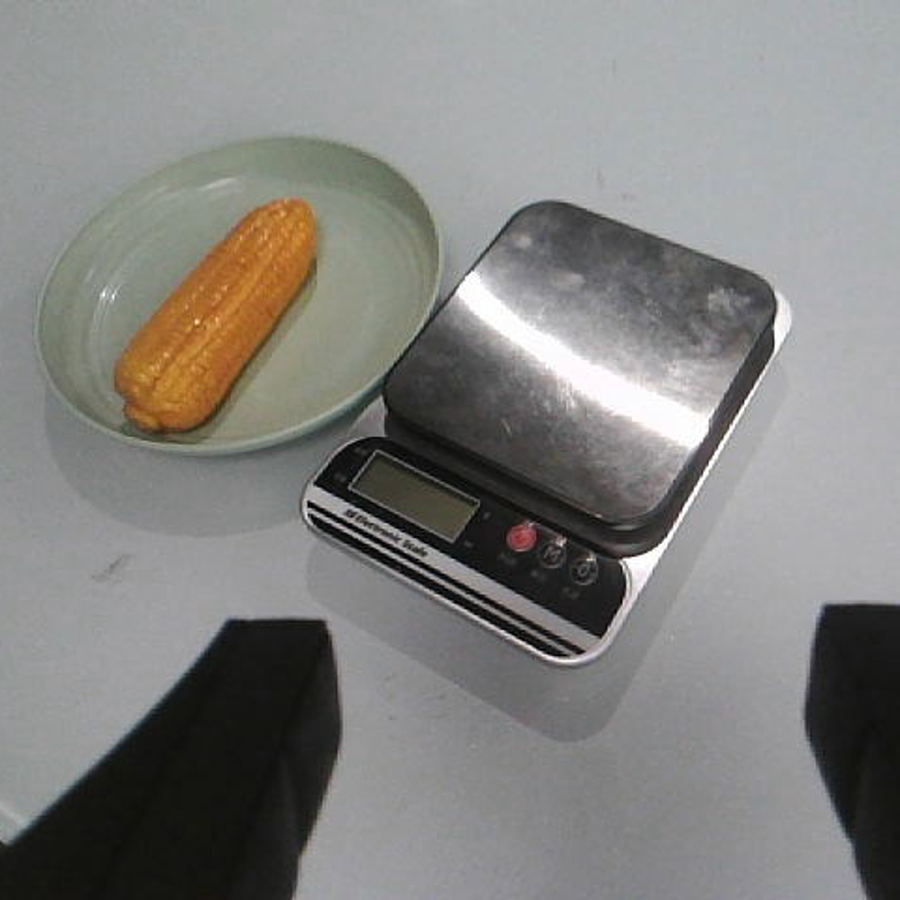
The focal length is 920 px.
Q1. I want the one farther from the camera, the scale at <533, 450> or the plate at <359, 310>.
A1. The plate.

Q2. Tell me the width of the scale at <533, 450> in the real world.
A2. 141 millimetres.

